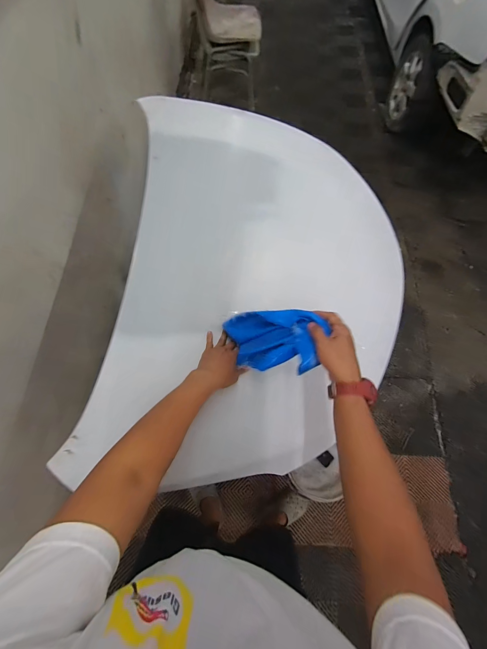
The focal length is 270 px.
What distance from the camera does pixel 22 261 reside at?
820 millimetres

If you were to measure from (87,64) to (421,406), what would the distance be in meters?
2.220

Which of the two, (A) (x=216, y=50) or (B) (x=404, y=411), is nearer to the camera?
(B) (x=404, y=411)

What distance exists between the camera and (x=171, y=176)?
0.930 m

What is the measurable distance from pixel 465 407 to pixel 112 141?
2.428 metres

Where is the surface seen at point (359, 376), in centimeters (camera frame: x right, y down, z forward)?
(20.0, 8.9, 46.9)

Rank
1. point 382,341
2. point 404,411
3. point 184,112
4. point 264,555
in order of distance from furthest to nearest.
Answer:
point 404,411, point 264,555, point 184,112, point 382,341

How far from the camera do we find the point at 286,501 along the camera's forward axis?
123.8cm

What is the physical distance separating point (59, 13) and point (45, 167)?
54.7 centimetres

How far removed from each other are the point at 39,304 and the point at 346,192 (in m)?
1.132

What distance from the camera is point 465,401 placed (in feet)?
5.221

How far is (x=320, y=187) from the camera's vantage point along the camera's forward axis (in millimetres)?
1038

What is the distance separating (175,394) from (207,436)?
0.693 feet

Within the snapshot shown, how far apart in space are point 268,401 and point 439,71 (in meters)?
2.458

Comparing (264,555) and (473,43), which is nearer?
(264,555)

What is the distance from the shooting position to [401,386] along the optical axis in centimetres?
151.4

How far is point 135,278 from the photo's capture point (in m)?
0.726

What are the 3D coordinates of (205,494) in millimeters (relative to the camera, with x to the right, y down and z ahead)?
(-177, 782, 1247)

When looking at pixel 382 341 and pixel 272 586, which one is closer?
pixel 272 586

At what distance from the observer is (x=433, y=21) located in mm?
1740

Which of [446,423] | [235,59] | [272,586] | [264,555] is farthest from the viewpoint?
[235,59]

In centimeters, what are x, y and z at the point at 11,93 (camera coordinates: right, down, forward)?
(-64.3, -63.8, 75.0)

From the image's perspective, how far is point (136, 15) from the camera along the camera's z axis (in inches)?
59.87
